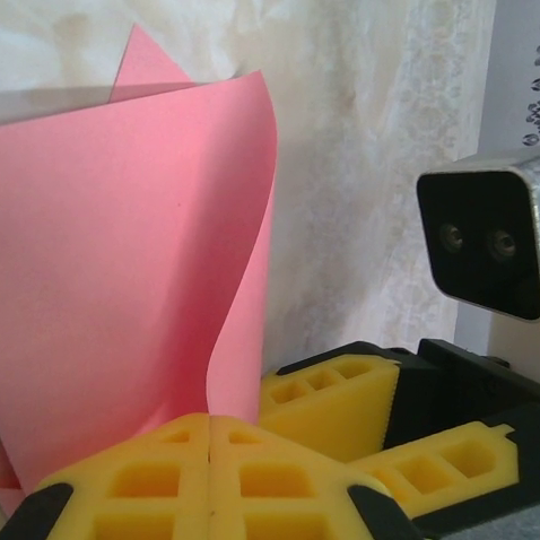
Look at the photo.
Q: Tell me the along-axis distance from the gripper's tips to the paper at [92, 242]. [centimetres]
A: It's 1.0 cm.
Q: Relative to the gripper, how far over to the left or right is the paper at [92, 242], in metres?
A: Looks like 0.023 m left.
